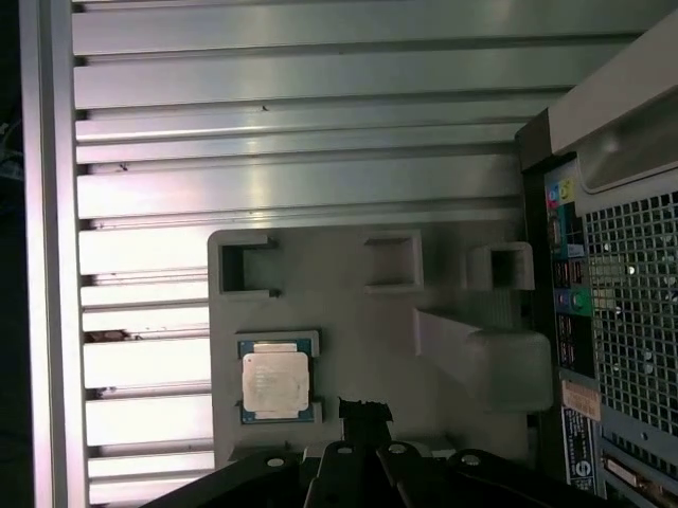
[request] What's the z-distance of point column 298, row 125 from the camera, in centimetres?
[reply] about 30.2 centimetres
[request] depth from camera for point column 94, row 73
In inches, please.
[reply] about 11.8 inches
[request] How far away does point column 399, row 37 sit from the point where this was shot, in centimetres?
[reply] about 30.5 centimetres
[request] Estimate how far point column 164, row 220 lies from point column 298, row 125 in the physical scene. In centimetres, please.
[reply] about 11.7 centimetres
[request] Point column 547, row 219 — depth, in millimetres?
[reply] about 284 millimetres
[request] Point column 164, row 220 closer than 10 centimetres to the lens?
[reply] nope
